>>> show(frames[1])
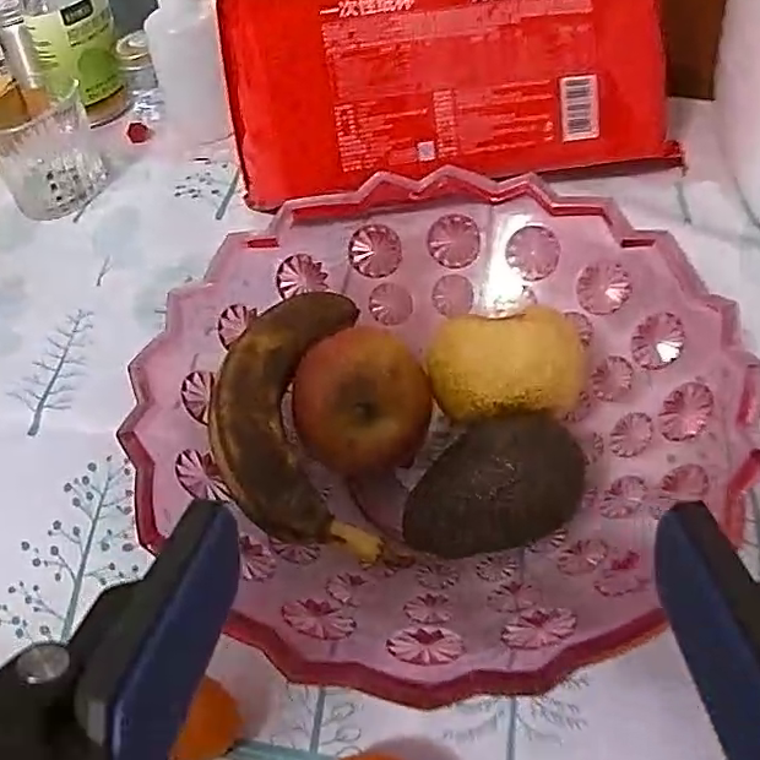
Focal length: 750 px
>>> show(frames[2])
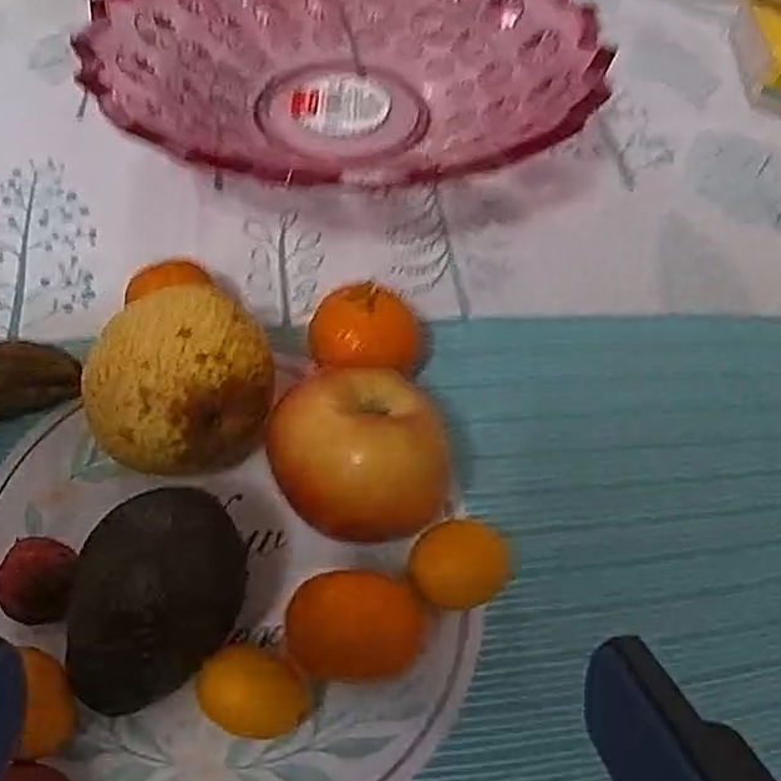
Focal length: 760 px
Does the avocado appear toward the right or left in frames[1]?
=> right
